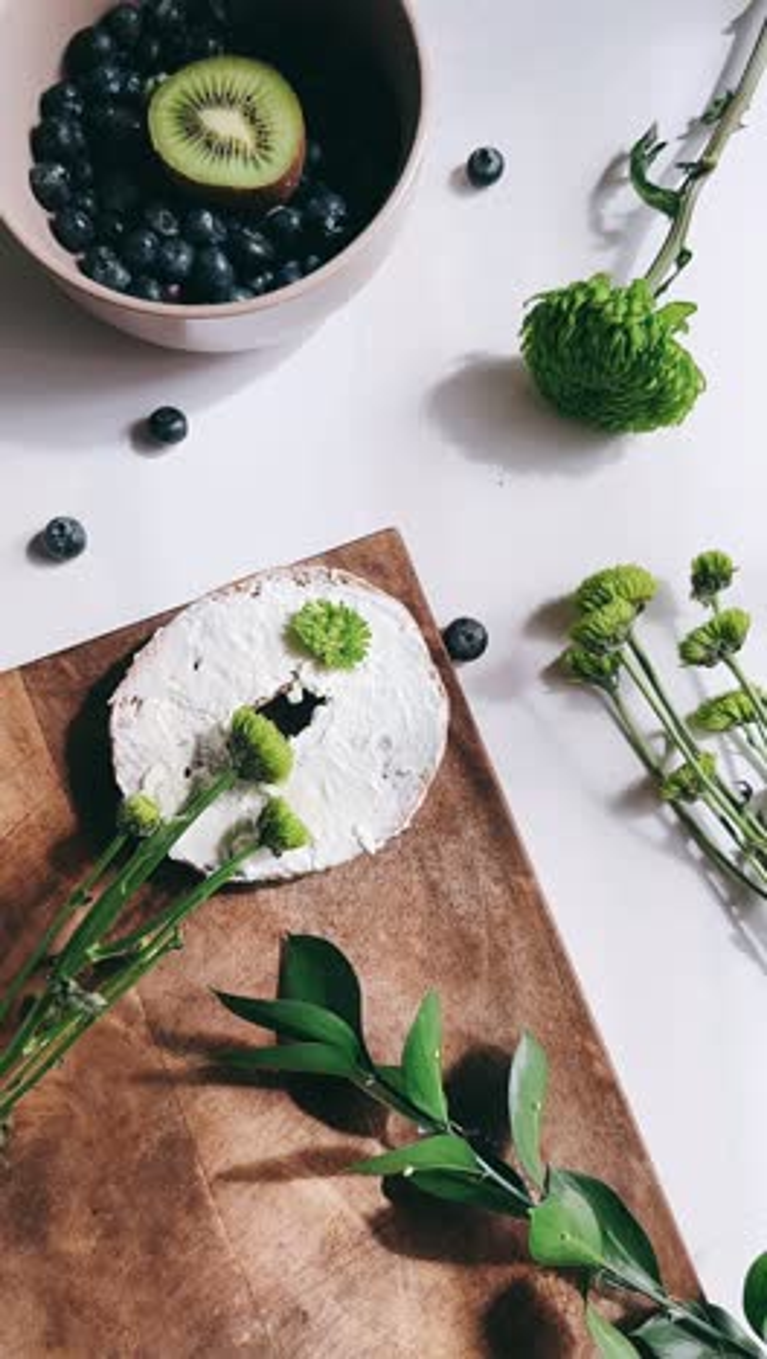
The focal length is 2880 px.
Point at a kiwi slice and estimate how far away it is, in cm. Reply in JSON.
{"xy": [230, 129], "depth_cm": 91.3}
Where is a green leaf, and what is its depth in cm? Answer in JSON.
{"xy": [530, 1104], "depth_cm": 86.3}
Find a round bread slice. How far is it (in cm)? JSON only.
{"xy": [338, 709], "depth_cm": 90.0}
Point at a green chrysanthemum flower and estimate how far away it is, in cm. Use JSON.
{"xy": [611, 355], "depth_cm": 91.2}
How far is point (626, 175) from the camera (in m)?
0.987
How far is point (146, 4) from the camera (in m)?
0.930
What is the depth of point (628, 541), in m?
0.968
